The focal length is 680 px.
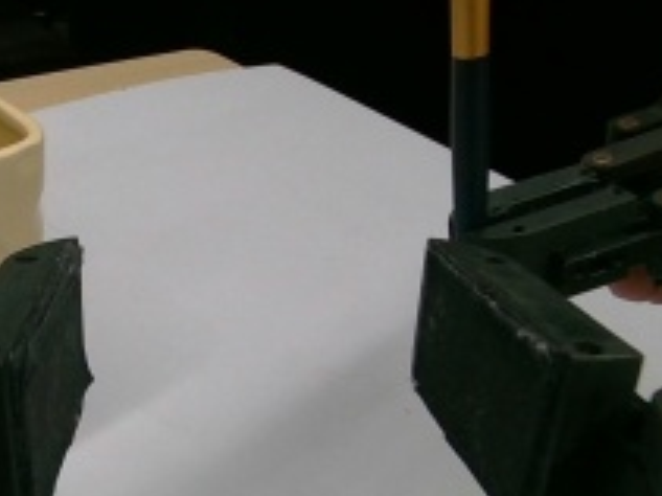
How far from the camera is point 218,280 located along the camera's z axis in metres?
0.373

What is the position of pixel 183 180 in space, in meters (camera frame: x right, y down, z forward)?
(-0.099, -0.045, 0.452)

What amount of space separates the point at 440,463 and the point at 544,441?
0.242 meters

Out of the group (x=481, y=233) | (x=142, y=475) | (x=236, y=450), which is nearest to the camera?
(x=481, y=233)

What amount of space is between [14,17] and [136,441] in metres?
1.173

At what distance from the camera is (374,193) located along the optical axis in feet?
1.665

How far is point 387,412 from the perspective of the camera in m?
0.326

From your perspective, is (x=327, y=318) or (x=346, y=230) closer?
(x=327, y=318)

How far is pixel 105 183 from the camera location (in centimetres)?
42.4

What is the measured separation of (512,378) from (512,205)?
0.098m

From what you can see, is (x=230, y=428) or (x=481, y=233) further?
(x=230, y=428)

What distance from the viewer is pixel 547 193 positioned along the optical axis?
183mm

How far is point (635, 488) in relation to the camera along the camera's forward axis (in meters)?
0.078

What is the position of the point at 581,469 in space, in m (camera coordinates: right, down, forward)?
(0.028, 0.025, 0.082)

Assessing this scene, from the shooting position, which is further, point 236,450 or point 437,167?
point 437,167

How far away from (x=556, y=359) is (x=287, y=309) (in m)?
0.295

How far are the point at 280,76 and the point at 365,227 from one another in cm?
25.1

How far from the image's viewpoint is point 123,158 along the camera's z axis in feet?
1.491

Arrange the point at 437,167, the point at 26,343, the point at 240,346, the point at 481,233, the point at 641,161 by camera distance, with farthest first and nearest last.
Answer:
the point at 437,167 > the point at 240,346 > the point at 641,161 > the point at 481,233 > the point at 26,343

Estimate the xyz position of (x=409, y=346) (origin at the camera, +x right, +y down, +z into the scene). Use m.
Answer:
(0.040, 0.053, 0.373)

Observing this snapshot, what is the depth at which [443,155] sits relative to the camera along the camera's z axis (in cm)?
59.5

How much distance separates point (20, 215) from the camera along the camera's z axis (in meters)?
0.238

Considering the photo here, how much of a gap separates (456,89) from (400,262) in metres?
0.288
